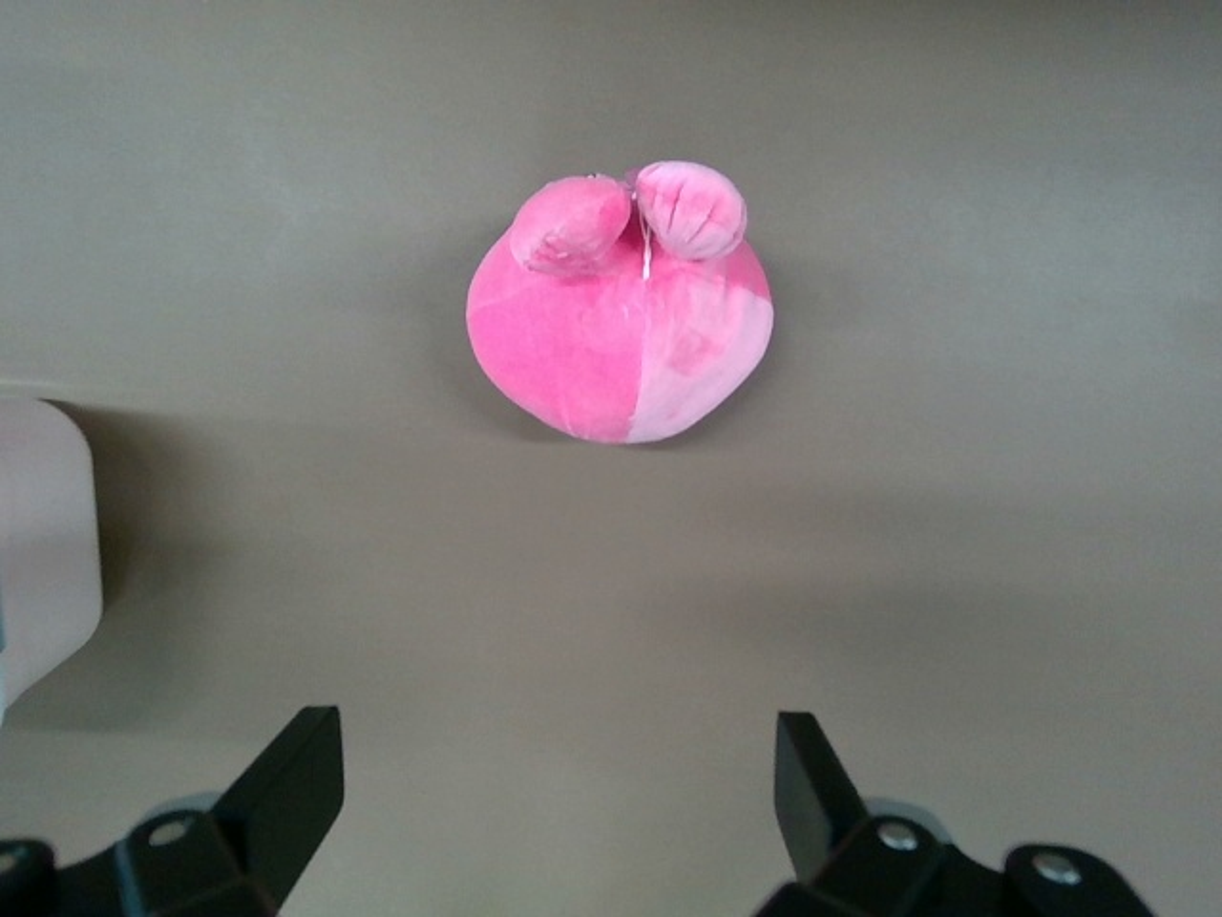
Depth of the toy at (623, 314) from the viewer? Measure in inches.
About 14.9 inches.
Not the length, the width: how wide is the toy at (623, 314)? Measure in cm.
My estimate is 17.8 centimetres.
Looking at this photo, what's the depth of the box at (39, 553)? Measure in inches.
The box at (39, 553) sits about 18.1 inches away.
